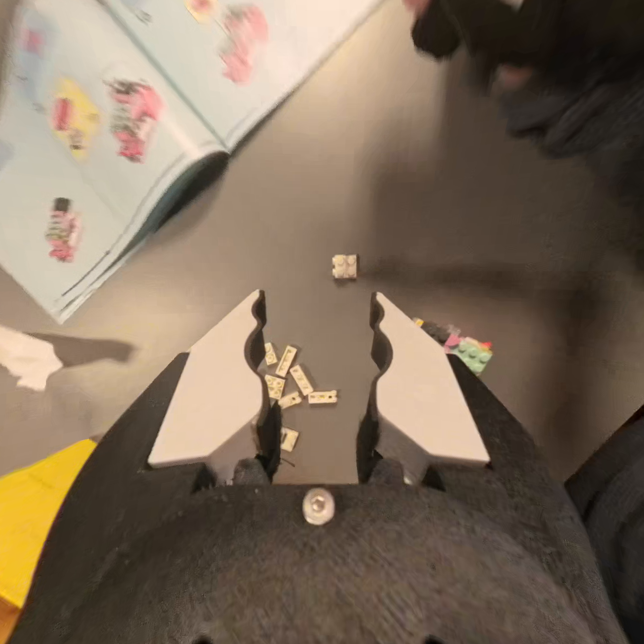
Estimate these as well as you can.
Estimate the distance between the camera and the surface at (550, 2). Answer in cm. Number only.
9.8

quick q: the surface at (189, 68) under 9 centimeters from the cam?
no

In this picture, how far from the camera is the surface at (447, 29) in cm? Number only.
11.6

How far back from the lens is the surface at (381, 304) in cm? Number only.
12.0

